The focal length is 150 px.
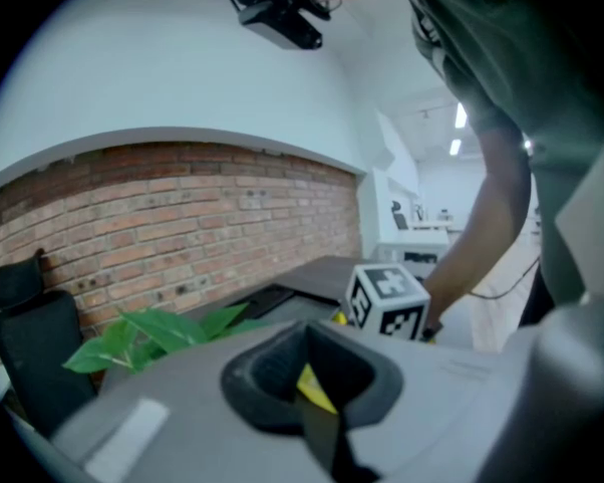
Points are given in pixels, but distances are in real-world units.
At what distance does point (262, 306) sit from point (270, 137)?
2.242 ft

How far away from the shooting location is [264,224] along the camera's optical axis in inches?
29.53

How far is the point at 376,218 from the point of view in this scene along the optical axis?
1347mm

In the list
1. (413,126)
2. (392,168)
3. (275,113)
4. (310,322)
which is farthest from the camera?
(413,126)

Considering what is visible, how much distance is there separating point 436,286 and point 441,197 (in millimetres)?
6123

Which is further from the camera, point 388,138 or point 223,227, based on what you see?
point 388,138

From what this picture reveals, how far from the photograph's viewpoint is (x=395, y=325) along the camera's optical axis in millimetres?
119

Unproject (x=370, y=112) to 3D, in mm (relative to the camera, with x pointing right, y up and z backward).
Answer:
(654, 1246, -1127)

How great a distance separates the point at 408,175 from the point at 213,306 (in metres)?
4.206

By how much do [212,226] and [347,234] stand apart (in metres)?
1.058

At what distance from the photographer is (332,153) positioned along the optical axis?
0.918m

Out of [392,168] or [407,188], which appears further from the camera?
[407,188]

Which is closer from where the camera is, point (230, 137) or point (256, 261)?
point (230, 137)

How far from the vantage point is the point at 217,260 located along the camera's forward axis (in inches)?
23.34

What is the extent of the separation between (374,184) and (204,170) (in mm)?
1349

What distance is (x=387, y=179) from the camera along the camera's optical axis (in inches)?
70.60

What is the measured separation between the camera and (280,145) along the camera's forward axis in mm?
675

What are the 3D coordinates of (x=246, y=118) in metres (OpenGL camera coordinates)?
(-0.235, 0.516, -0.517)

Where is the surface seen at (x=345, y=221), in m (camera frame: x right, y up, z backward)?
(0.379, 0.176, -1.276)

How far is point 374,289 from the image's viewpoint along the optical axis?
0.446 feet

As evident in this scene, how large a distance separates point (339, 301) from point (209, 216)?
58.7 cm

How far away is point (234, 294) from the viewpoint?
24.09 inches

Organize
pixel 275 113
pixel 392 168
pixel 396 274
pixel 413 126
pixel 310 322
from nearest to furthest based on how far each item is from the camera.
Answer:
1. pixel 310 322
2. pixel 396 274
3. pixel 275 113
4. pixel 392 168
5. pixel 413 126
